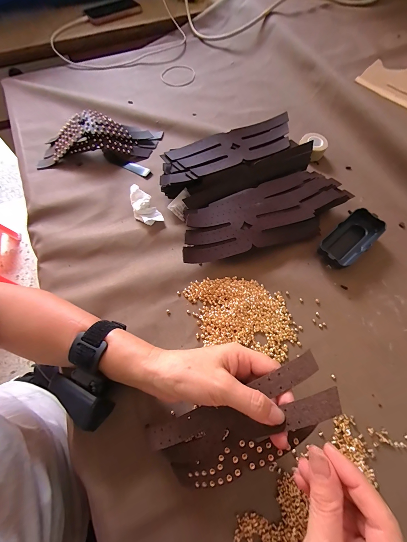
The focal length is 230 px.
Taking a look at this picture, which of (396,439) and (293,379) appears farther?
(396,439)

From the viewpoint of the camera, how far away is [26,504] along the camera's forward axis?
219 mm

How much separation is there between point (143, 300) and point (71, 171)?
27.5cm

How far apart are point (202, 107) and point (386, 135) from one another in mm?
347

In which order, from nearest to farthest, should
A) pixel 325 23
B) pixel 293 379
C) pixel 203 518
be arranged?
pixel 293 379 → pixel 203 518 → pixel 325 23

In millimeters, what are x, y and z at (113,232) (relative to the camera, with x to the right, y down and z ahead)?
(-138, -59, 356)

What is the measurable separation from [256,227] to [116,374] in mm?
253

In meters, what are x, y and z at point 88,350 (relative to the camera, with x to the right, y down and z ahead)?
(-0.111, 0.077, 0.225)

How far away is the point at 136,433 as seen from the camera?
25.5 centimetres

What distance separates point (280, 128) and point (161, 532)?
549 millimetres

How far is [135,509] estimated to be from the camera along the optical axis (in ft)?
0.760

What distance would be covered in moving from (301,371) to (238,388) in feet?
0.211

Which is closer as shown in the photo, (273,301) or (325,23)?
(273,301)

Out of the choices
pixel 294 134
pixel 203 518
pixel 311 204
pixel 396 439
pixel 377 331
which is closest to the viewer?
pixel 203 518

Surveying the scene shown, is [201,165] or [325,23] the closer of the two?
[201,165]

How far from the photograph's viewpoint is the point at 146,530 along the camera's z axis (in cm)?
22.5

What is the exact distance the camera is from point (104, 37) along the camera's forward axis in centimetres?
55.0

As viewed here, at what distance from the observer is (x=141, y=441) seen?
9.97 inches

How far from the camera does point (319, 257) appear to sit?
355mm

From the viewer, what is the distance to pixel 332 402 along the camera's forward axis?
19.0cm

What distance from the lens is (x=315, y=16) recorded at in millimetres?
522

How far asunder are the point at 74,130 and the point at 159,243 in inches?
9.76

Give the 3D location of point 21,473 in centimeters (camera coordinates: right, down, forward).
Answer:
(-17.5, 19.5, 22.4)
